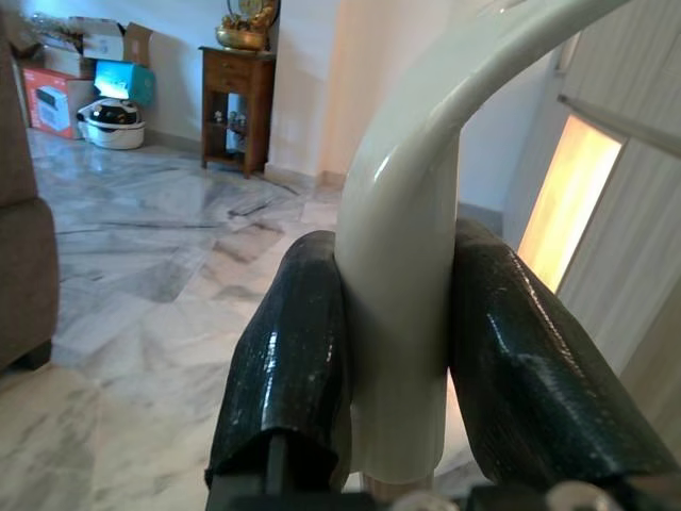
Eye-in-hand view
From the viewpoint of this shot, is the dustpan handle near <410, 267> under 3 cm away?
A) No B) Yes
-> A
How far does the spot at pixel <604, 200> lie from the point of view of this shot?
A) 44 cm B) 87 cm C) 171 cm
-> B
What depth does the camera see the spot at pixel <460, 295> at?
A) 10 cm B) 5 cm C) 7 cm
-> C
Is the camera more than 3 cm away from the spot at pixel <453, 248>?
A) No B) Yes
-> B
From where the camera stands, is the spot at pixel <363, 246> or the spot at pixel <190, 375> closer?
A) the spot at pixel <363, 246> B) the spot at pixel <190, 375>
-> A
I need to know: is the spot at pixel <94, 360> over 73 cm from the camera?
A) Yes B) No
-> A
How far away does the spot at pixel <632, 488> sit from the point where this was shot?
A) 14 cm B) 2 cm C) 4 cm D) 7 cm
-> D
Checking: how far is the spot at pixel <604, 200> from the dustpan handle near <410, 267>?
A) 96 cm B) 45 cm C) 10 cm D) 21 cm
-> A
